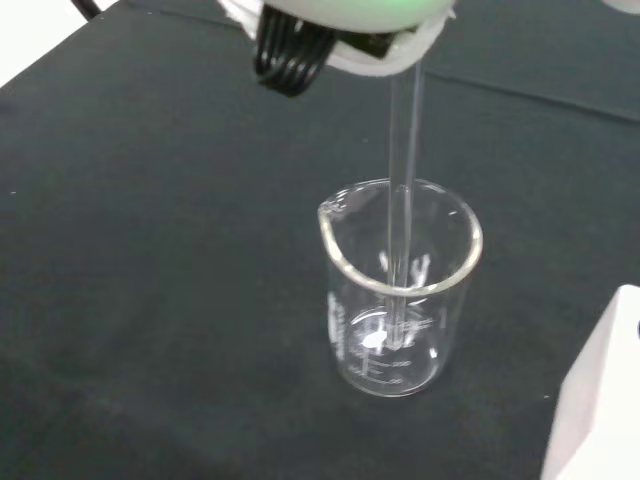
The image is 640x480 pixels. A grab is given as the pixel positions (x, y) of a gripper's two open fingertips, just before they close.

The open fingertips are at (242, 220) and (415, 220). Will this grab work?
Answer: No

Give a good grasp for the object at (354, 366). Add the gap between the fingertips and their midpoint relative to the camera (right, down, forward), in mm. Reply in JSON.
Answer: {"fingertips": [[298, 259], [491, 282]], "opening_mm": 90, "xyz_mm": [33, 14, 286]}

